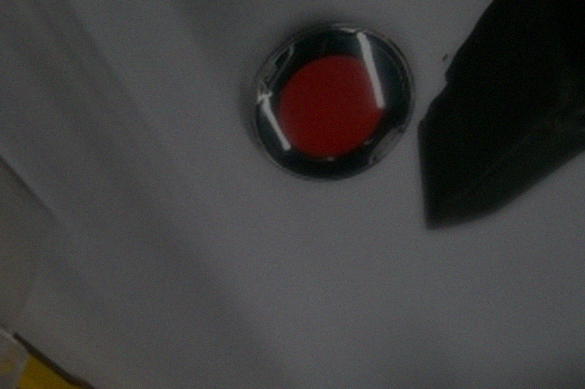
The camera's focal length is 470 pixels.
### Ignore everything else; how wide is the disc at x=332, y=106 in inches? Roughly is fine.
about 2 inches

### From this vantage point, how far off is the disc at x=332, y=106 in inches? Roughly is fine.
about 7 inches

